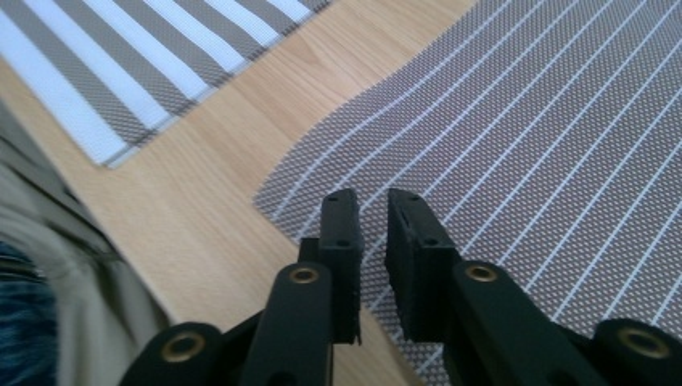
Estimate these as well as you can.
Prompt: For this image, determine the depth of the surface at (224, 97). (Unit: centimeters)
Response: About 17.2 centimeters.

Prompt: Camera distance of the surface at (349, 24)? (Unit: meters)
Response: About 0.188 meters.

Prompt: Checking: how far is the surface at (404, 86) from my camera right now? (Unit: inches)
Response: About 6.7 inches.

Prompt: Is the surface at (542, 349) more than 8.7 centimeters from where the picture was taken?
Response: No.

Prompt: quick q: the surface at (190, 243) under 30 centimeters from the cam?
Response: Yes.

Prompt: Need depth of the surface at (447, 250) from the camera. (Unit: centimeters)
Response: About 7.4 centimeters.

